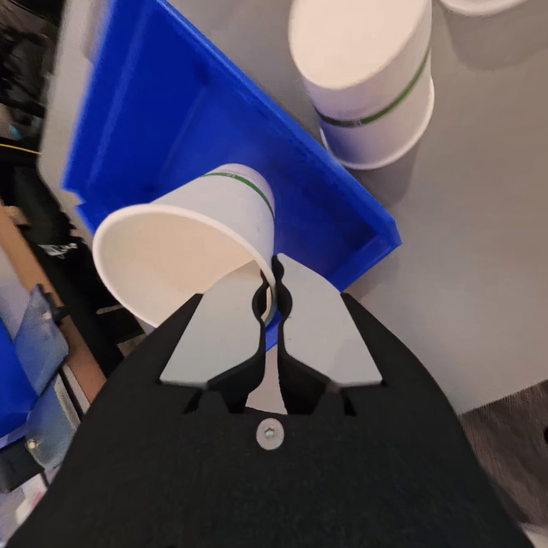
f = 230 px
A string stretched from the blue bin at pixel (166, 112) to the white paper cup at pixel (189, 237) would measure 23 cm.
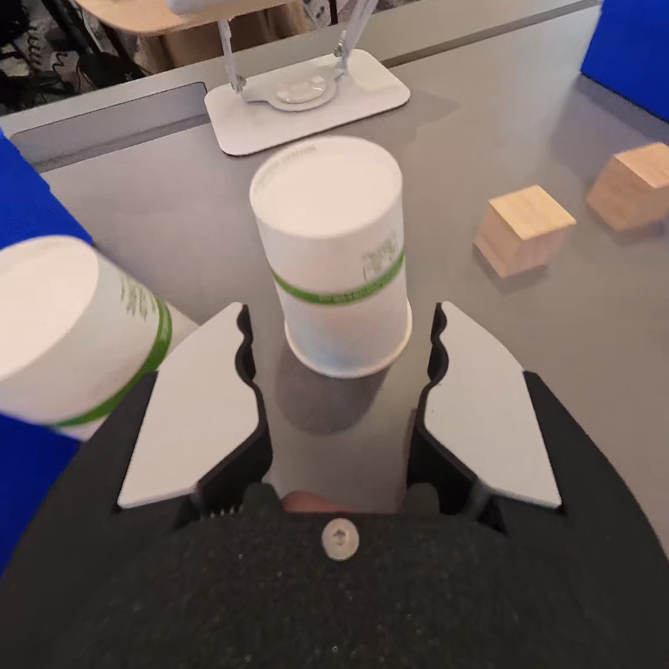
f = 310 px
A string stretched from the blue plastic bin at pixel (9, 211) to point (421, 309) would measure 27 cm.
